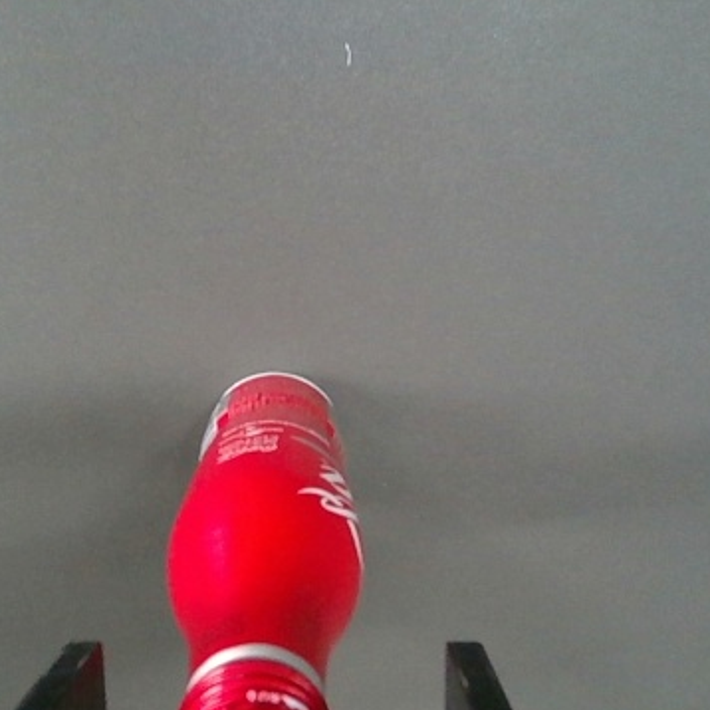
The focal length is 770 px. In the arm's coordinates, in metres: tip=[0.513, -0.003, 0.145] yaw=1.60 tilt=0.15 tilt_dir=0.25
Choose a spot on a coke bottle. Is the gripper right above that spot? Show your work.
Coke bottle: at (260, 586)
Going straight down, the gripper lands at: (264, 670)
Gap right in the image ≈ 0.000 m
Gap up in the image ≈ 0.020 m
Image right, in the arm's axes = (cos(yaw), sin(yaw)) = (cos(1.60), sin(1.60)) = (-0.029, 1.000)
Image up, in the arm's axes = (-sin(yaw), cos(yaw)) = (-1.000, -0.029)
Move = gap right × image right + gap up × image up = 0.000 × (-0.029, 1.000) + 0.020 × (-1.000, -0.029) = (-0.020, -0.001) m
Goal = tip + move = (0.513, -0.003) + (-0.020, -0.001) = (0.493, -0.004) m
Length of the move = √((-0.020)² + (-0.001)²) = 0.02002 m
Lined up (within 0.02 m)? 0.02002 ≥ 0.02, so no
